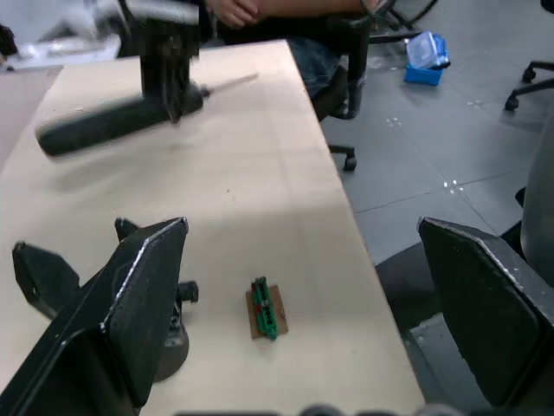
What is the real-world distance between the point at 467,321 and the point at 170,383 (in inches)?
8.50

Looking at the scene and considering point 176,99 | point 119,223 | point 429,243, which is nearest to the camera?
point 429,243

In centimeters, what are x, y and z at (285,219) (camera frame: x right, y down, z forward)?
(0.9, 1.4, 32.2)

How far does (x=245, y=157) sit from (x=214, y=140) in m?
0.050

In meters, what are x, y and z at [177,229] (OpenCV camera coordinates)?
(-0.026, 0.007, 0.092)

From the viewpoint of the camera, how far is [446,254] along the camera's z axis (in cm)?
8.6

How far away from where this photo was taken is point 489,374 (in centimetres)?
7.1

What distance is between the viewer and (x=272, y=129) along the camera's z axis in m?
0.414

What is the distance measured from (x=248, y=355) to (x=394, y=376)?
10.1 cm

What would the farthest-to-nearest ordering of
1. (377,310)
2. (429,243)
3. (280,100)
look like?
1. (280,100)
2. (377,310)
3. (429,243)

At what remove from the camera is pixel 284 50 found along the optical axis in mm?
572

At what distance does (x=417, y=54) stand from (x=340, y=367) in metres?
1.665

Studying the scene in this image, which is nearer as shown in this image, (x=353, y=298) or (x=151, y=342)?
(x=151, y=342)

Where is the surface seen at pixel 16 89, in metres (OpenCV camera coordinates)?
(-0.415, -0.184, 0.541)

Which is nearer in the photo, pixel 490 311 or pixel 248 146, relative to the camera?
pixel 490 311

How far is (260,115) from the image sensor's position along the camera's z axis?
17.14 inches

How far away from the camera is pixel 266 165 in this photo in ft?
1.222

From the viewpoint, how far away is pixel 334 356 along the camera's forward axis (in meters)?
0.237

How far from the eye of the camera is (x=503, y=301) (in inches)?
2.59

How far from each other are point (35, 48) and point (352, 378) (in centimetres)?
121.6

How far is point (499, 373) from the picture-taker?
6.8 cm

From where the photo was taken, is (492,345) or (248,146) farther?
(248,146)

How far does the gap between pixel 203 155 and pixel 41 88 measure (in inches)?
13.72
